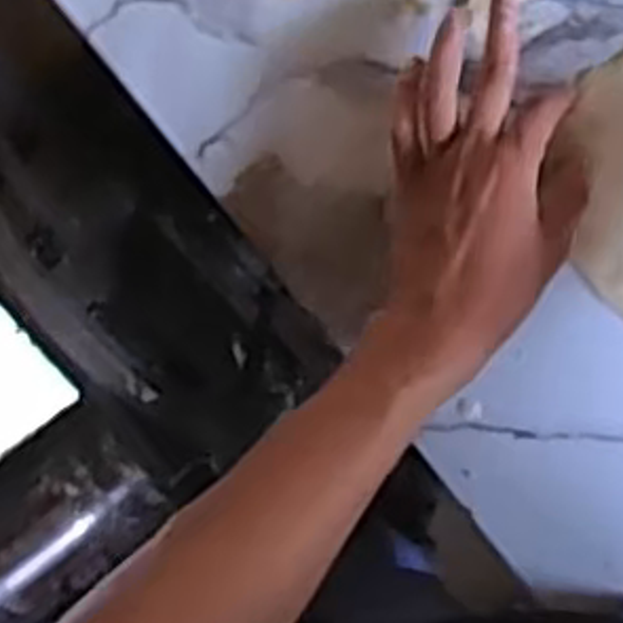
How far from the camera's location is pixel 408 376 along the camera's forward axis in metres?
0.540

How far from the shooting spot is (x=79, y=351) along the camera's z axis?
56.8 centimetres

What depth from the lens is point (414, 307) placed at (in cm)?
56.6

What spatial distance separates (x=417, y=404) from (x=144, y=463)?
0.183 m

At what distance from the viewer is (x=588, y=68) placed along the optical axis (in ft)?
2.082

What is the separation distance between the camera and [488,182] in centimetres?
57.2

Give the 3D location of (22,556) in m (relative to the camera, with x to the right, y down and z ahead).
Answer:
(-0.143, 0.121, 0.683)

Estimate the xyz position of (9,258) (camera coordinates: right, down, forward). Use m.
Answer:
(-0.125, -0.023, 0.556)

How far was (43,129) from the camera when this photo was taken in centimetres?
81.1

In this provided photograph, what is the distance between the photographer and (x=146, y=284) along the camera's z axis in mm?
671

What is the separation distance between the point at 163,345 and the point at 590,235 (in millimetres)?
223

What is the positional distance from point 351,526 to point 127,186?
9.54 inches

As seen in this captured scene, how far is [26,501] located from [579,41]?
0.362 meters

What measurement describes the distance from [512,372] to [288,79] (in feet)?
0.621

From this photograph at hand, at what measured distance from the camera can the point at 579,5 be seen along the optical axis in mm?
633

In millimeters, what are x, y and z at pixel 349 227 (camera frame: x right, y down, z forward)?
(20, -43, 652)

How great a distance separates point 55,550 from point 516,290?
277mm

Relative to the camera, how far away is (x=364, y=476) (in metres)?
0.518
